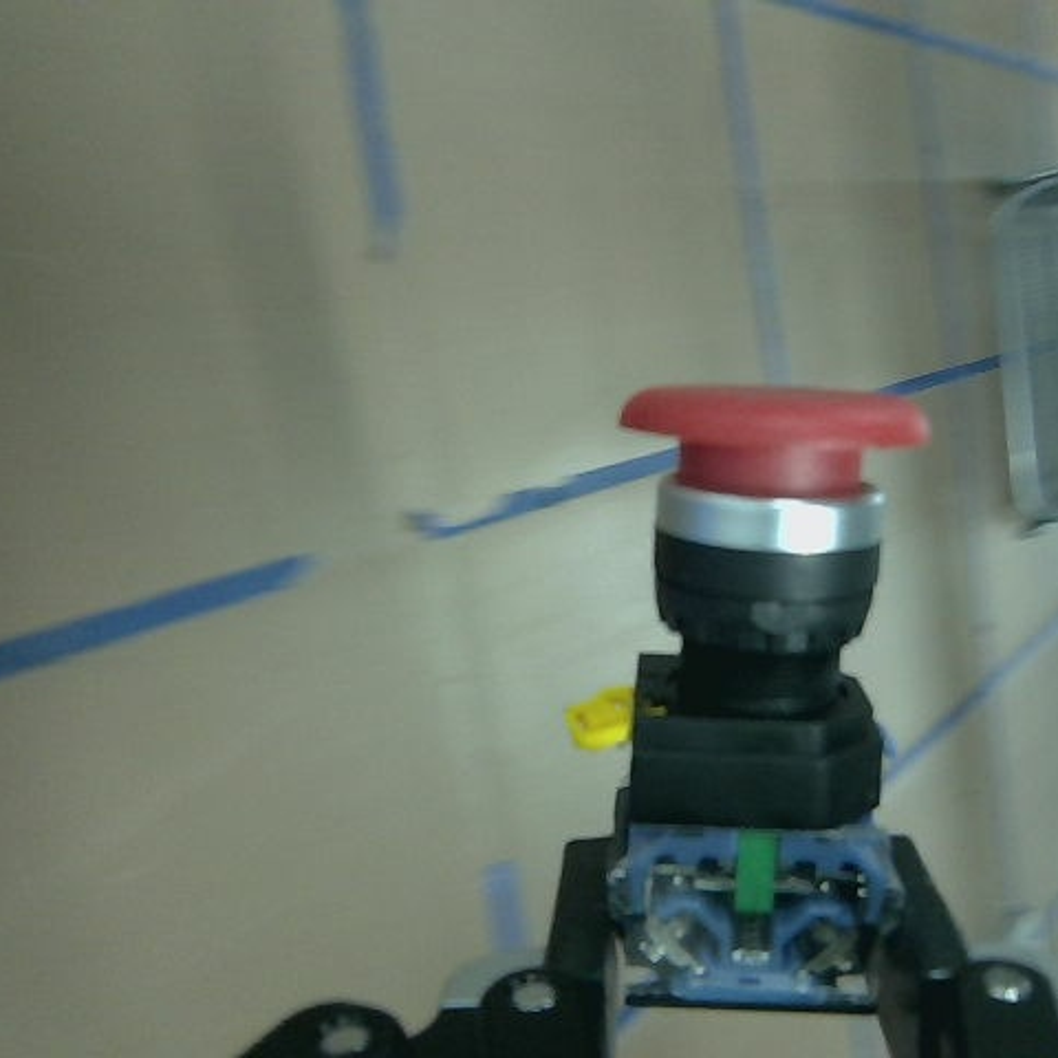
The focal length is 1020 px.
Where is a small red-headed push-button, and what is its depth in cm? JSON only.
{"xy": [750, 439], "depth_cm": 12.4}
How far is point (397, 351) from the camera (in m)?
0.412
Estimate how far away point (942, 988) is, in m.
0.116
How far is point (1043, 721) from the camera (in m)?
0.896
